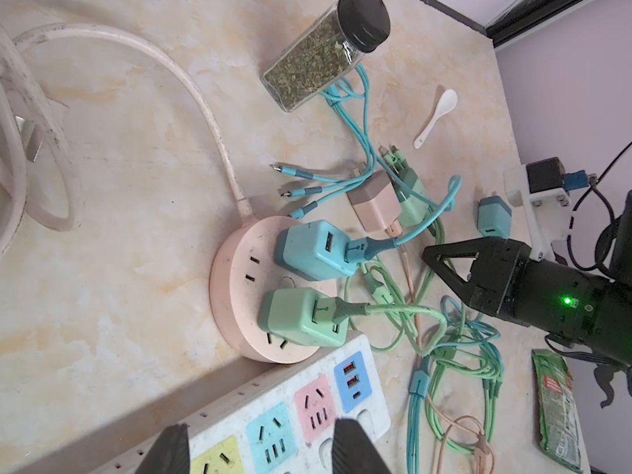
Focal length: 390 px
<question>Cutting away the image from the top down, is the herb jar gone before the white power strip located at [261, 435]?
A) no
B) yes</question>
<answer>B</answer>
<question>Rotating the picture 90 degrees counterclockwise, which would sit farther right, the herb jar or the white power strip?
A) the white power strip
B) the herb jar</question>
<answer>A</answer>
